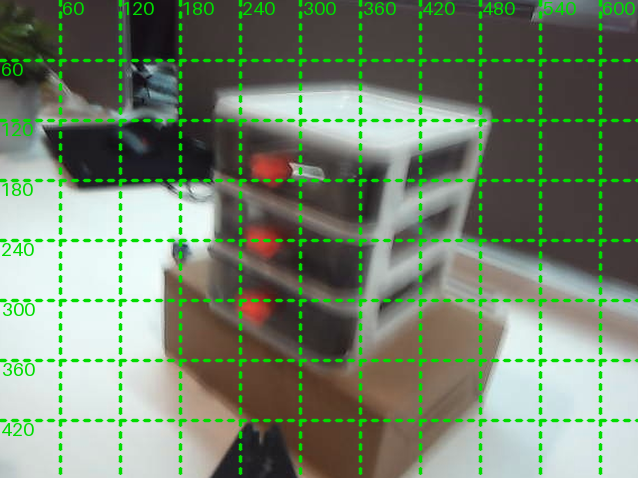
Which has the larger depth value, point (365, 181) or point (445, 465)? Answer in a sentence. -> I think point (445, 465).
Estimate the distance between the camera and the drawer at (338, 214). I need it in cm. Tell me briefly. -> Looks like 28.6 cm.
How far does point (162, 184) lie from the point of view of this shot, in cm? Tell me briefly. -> About 86.7 cm from the camera.
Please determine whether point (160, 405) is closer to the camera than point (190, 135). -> yes
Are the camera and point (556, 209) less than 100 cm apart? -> yes
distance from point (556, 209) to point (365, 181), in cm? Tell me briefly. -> roughly 48.2 cm
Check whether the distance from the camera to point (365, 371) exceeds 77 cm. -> no
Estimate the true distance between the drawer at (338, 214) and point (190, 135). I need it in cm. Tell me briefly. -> 87.3 cm
